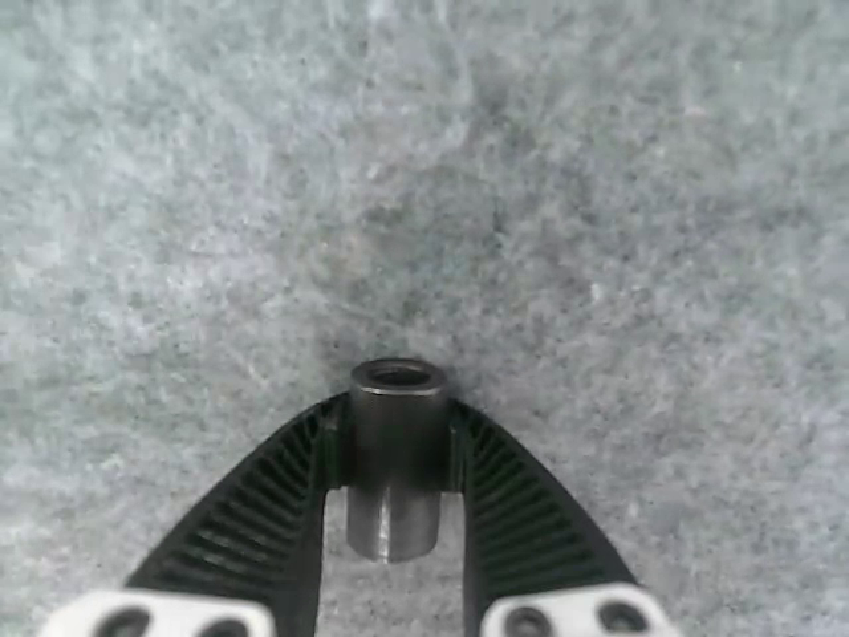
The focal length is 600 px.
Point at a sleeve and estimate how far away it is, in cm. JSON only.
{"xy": [395, 465], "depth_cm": 10.8}
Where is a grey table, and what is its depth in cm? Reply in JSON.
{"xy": [637, 199], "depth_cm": 10.8}
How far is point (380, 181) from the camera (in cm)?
10.9
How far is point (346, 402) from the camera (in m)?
0.12
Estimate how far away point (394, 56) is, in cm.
10.2
